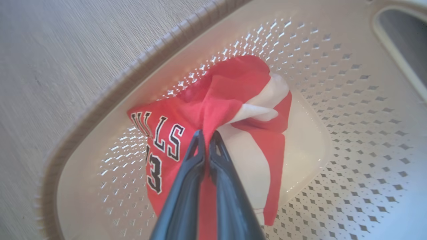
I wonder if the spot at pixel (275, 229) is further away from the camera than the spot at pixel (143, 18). nope
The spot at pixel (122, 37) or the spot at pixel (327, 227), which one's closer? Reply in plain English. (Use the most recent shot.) Going with the spot at pixel (327, 227).
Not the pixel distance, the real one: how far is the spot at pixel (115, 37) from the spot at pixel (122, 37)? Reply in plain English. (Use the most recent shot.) About 1.0 centimetres apart.
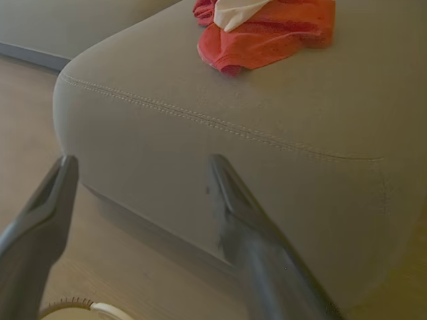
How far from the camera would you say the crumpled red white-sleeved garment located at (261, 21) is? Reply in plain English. Approximately 46.7 centimetres.
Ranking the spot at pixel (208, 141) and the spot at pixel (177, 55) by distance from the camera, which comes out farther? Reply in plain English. The spot at pixel (177, 55) is further away.
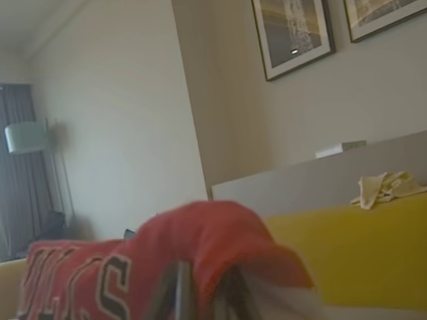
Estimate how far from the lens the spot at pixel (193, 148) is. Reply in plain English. Depth: 241.5 centimetres.
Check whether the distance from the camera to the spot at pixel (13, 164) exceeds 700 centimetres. nope
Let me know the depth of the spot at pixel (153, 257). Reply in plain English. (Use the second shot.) Roughly 63.3 centimetres from the viewpoint.
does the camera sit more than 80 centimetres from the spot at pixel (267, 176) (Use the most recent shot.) yep
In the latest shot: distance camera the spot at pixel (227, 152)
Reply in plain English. The camera is 247.7 centimetres from the spot at pixel (227, 152).
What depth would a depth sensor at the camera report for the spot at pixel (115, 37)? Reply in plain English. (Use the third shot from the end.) Roughly 25.2 centimetres.
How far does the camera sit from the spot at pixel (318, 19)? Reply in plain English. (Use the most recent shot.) That's 211.6 centimetres.
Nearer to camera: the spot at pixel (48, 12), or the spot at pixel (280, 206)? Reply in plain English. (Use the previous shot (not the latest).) Pretty sure it's the spot at pixel (280, 206).
